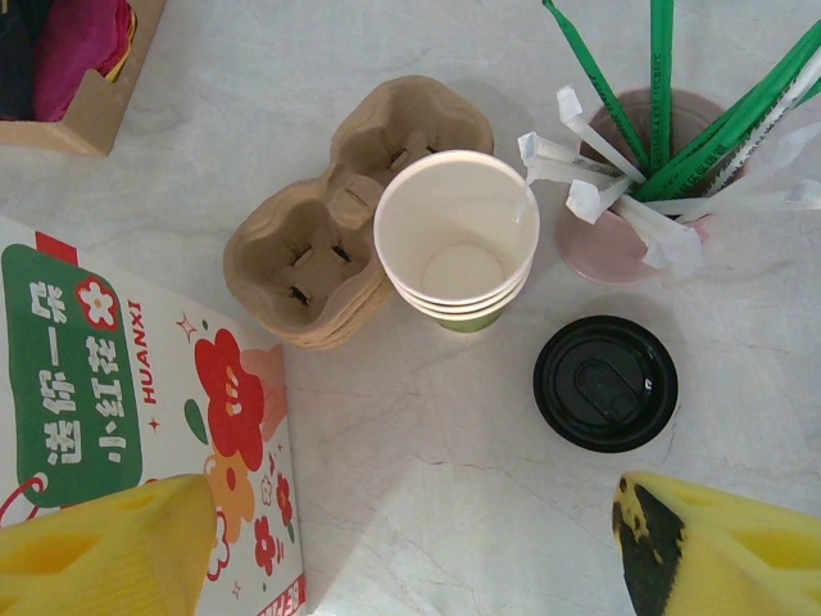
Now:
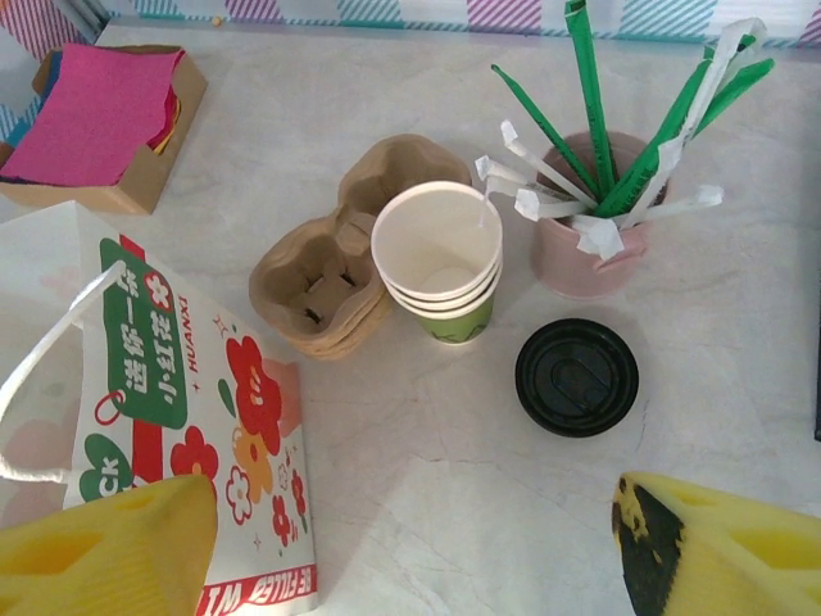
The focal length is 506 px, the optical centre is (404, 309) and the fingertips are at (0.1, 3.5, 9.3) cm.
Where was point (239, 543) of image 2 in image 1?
[213, 603]
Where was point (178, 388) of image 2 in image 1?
[129, 435]
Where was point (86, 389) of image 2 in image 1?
out of view
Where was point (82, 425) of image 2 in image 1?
out of view
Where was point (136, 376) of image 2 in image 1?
[64, 443]
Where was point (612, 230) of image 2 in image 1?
[695, 245]
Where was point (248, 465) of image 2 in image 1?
[224, 498]
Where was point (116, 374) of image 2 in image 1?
[31, 451]
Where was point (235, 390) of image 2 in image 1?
[206, 408]
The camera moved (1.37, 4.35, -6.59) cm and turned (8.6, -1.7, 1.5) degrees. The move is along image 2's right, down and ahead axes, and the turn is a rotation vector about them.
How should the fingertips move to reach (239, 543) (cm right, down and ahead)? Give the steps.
In image 1: (213, 603)
Lens distortion: small
Corrected for the turn = (213, 603) rotated by (-8.6, 1.7, -1.5) degrees = (220, 716)
Parallax in y = 716 - 543 = 173 px
Pixels from centre = 716 - 309 = 407 px
Depth = (focal length · move down - pixels from centre · move ahead) / parallax = (506 · 4.35 - 407 · (-6.59)) / 173 = (2201.1 - (-2682.13)) / 173 = 4883.23 / 173 = 28.2 cm
Right of the camera ≈ -9.3 cm
Down from the camera ≈ 13.2 cm
Offset = (right, down, depth) - fingertips = (-9.3, 13.2, 28.2) - (0.1, 3.5, 9.3) = (-9.4, 9.7, 18.9) cm
Between the fingers? no
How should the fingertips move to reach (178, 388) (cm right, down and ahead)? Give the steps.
In image 1: (129, 435)
Lens distortion: small
Corrected for the turn = (129, 435) rotated by (-8.6, 1.7, -1.5) degrees = (139, 524)
Parallax in y = 524 - 388 = 136 px
Pixels from centre = 524 - 309 = 215 px
Depth = (focal length · move down - pixels from centre · move ahead) / parallax = (506 · 4.35 - 215 · (-6.59)) / 136 = (2201.1 - (-1416.85)) / 136 = 3617.95 / 136 = 26.6 cm
Right of the camera = (x - centre x) · depth / focal length = (178 - 404) · 26.6 / 506 = -11.9 cm
Down from the camera = (y - centre y) · depth / focal length = (388 - 309) · 26.6 / 506 = 4.2 cm
Offset = (right, down, depth) - fingertips = (-11.9, 4.2, 26.6) - (0.1, 3.5, 9.3) = (-12.0, 0.7, 17.3) cm
Between the fingers? no
